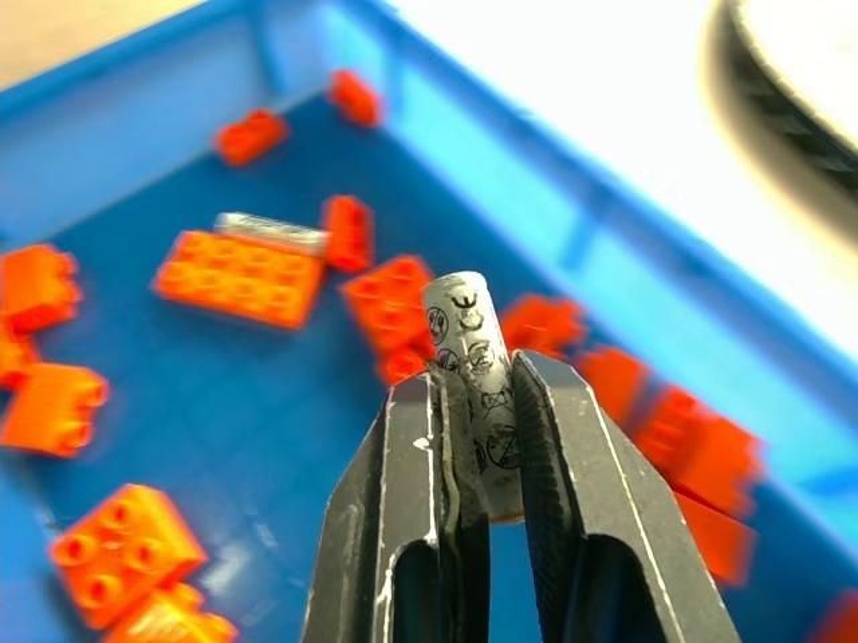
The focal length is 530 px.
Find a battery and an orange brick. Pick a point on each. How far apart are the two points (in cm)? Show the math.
Battery: pixel (457, 300), depth ≈ 10.5 cm
Orange brick: pixel (132, 545), depth ≈ 16.4 cm
Gap across the image ≈ 12.3 cm
Depth gap = 16.4 − 10.5 = 5.9 cm
Straight-line distance = √(gap across the image² + depth gap²) = √(12.3² + 5.9²) = 13.6 cm
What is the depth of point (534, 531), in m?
0.07
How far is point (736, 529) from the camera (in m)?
0.17
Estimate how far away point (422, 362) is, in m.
0.20
